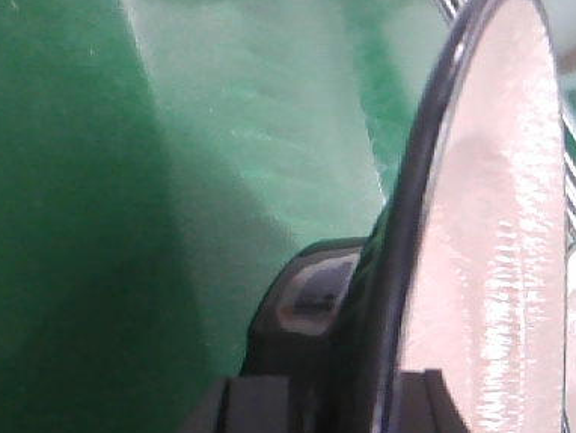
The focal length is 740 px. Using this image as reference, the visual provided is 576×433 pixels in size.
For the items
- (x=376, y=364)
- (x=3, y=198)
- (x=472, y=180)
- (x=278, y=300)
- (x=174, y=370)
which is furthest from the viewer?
(x=174, y=370)

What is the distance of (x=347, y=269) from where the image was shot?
0.727 feet

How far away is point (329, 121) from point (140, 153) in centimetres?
13.1

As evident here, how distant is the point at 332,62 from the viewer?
1.327 feet

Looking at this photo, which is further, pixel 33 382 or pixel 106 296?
pixel 106 296

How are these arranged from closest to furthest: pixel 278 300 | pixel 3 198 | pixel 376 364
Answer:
pixel 376 364, pixel 278 300, pixel 3 198

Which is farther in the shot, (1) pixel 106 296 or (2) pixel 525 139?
(1) pixel 106 296

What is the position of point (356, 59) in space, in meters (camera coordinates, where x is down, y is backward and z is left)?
(-0.090, -0.426, -0.039)

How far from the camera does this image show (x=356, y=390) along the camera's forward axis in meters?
0.092

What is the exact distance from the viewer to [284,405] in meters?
0.104

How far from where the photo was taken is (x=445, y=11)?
1.791 ft

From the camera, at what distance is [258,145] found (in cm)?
34.0

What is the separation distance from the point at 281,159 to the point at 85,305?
5.23 inches

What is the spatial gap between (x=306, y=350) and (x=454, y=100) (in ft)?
0.206

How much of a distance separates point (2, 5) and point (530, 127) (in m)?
0.177

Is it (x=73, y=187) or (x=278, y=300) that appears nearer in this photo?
(x=278, y=300)

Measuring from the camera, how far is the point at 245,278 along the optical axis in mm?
311

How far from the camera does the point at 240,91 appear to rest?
13.37 inches

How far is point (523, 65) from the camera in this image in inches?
7.53

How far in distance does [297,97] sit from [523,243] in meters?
0.172

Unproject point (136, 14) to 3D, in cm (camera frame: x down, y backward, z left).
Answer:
(-8.0, -30.2, 6.0)

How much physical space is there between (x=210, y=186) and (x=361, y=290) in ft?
0.676

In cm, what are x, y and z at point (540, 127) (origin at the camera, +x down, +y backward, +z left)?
(-2.6, -21.3, -7.3)
